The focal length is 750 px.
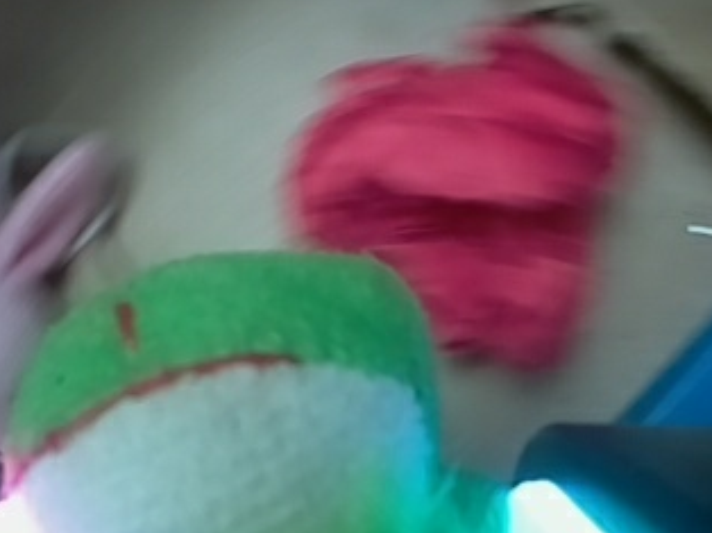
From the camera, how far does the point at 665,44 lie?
6.29 inches

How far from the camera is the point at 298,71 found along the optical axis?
0.562 ft

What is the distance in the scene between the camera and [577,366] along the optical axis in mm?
156

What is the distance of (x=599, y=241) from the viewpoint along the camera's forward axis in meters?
0.158

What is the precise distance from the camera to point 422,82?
14.1 cm

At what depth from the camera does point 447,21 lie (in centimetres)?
16.8

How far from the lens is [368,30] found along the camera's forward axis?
0.558 ft

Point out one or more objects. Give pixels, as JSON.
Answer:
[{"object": "green animal", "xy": [232, 477]}]
